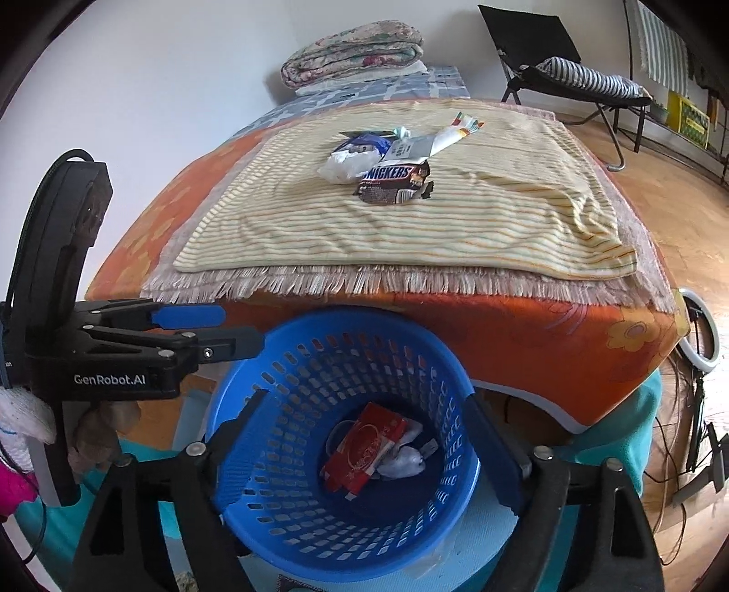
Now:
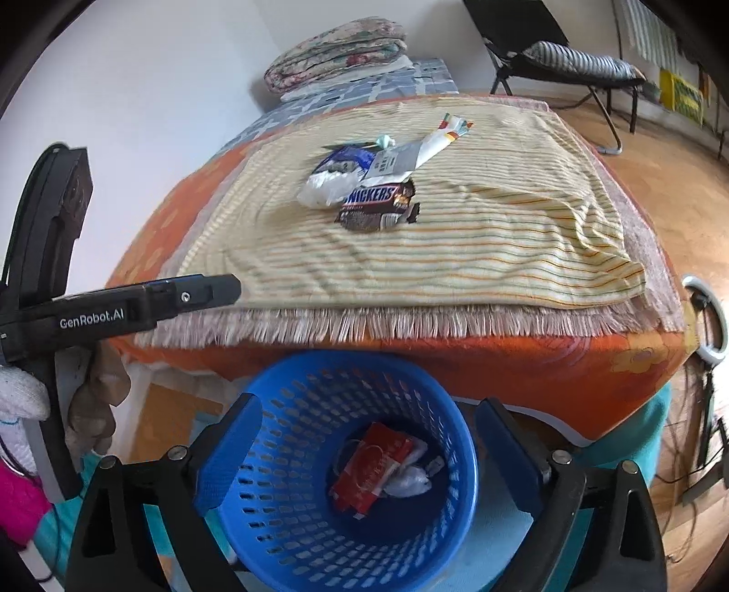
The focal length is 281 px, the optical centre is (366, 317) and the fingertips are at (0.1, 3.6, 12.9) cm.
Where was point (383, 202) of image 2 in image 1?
[400, 179]
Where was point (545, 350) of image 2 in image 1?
[546, 312]
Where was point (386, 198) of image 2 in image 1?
[403, 176]
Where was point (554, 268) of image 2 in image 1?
[554, 245]
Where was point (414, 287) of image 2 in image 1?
[427, 249]
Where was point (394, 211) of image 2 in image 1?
[410, 187]
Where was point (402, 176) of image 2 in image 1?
[417, 160]
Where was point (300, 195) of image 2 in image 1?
[321, 169]
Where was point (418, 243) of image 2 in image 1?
[431, 216]
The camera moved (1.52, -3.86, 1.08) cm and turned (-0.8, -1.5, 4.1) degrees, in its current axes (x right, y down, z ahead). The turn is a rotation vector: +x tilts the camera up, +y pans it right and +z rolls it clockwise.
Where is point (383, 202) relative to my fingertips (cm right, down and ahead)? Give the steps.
In image 1: (400, 179)
Lens distortion: too large to triangulate
Depth by eye ≈ 24.7 cm
Right of the camera ≈ 1.6 cm
Down from the camera ≈ -10.7 cm
From the fingertips = (right, down, depth) - fingertips = (1.6, -10.7, 24.7) - (0.1, 3.6, 12.9) = (1.5, -14.3, 11.8) cm
Would closing now pinch that exact spot? no
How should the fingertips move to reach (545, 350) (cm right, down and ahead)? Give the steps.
In image 1: (546, 312)
Lens distortion: too large to triangulate
Depth by eye ≈ 16.5 cm
Right of the camera ≈ 12.4 cm
Down from the camera ≈ 2.3 cm
From the fingertips = (right, down, depth) - fingertips = (12.4, 2.3, 16.5) - (0.1, 3.6, 12.9) = (12.3, -1.3, 3.6) cm
Would closing now pinch that exact spot? no
